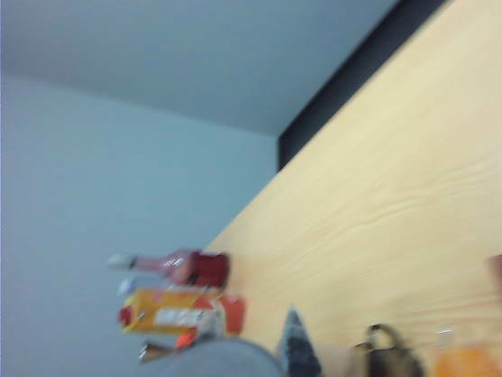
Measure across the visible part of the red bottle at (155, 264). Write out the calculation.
Real size ≈ 28.5 cm
Edges: (108, 262), (229, 269)
Apparent size = √((229 - 108)² + (269 - 262)²) = 121 px
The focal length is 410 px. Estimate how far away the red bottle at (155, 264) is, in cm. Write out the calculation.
Distance = focal length · real size / apparent size = 410 · 28.5 / 121 = 96.6 cm
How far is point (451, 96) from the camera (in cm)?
46.1
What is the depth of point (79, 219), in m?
2.08
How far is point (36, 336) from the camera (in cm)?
179.1
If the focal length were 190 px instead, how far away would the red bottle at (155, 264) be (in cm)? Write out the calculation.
Distance = focal length · real size / apparent size = 190 · 28.5 / 121 = 44.8 cm
